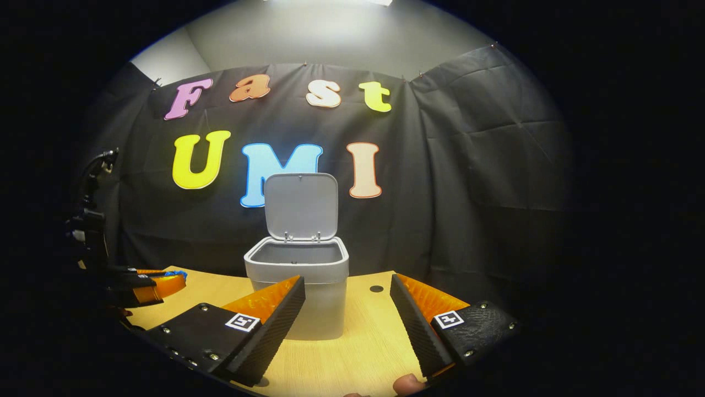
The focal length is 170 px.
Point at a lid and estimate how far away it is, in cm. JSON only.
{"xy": [299, 193], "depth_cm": 44.6}
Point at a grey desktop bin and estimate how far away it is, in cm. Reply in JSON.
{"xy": [302, 250], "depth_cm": 46.4}
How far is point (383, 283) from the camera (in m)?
0.71
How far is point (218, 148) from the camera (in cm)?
58.2
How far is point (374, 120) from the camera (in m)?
0.83
